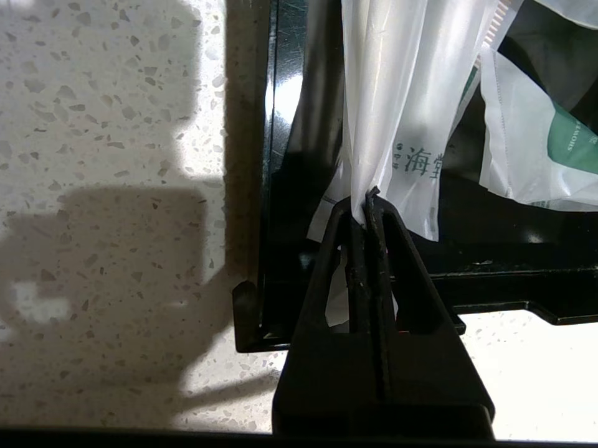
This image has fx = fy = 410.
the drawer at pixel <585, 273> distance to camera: 0.212 m
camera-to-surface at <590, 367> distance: 0.248 m
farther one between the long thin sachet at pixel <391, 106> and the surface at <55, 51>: the surface at <55, 51>
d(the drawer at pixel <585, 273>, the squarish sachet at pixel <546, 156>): 0.109 m
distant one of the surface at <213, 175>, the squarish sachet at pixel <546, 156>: the surface at <213, 175>
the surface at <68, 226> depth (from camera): 0.163 m
